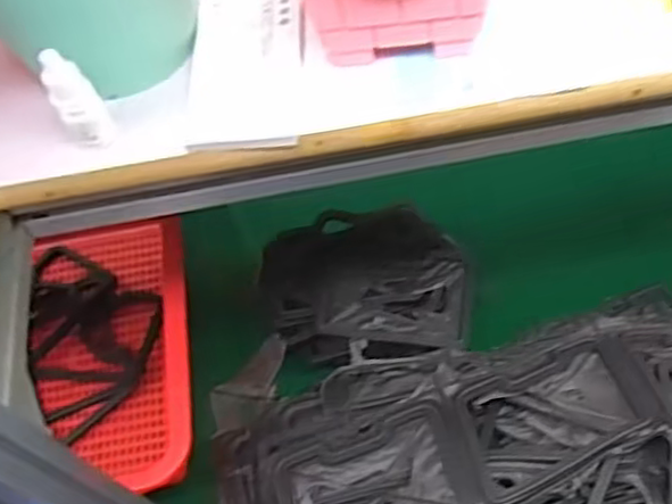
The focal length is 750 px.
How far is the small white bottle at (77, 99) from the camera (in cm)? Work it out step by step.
Edge pixels: (49, 49), (101, 147)
Real size ≈ 5.7 cm
Size in the image = √((101 − 49)² + (147 − 49)²) = 111 px
Distance from the camera = focal length × real size / size in the image = 750 × 5.7 / 111 = 38.5 cm
